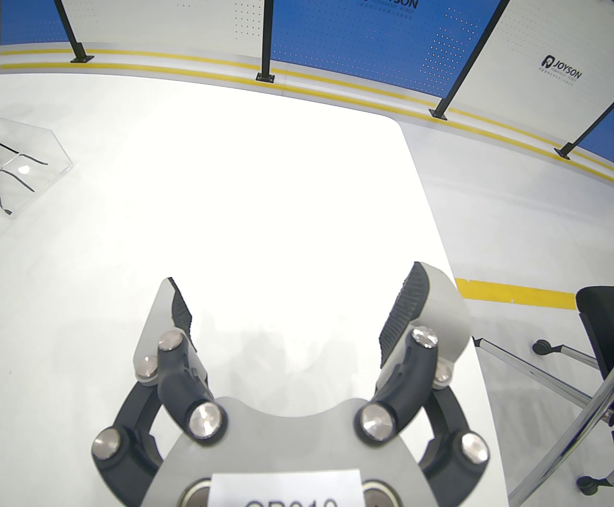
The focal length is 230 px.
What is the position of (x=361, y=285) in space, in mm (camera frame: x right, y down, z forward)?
(59, 33, 220)

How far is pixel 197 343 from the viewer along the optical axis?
0.177 meters

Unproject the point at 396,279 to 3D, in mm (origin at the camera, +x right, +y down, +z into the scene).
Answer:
(97, 28, 229)

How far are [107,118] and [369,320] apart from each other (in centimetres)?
43.2

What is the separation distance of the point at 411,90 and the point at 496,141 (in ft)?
2.831

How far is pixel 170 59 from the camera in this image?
1476 mm

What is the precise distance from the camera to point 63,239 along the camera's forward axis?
0.690 feet

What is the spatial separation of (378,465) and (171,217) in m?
0.254

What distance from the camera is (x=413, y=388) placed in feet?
0.204

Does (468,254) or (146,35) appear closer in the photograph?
(468,254)

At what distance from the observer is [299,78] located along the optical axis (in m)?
1.713

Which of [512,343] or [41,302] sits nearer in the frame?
[41,302]

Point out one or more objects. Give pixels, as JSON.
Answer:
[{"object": "clear acrylic tray", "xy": [52, 143]}]

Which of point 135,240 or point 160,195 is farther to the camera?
point 160,195

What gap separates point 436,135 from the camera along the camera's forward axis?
5.741 feet

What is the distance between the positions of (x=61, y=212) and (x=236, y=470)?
0.300 meters

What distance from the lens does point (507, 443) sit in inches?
27.51

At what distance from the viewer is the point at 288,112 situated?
0.378 metres
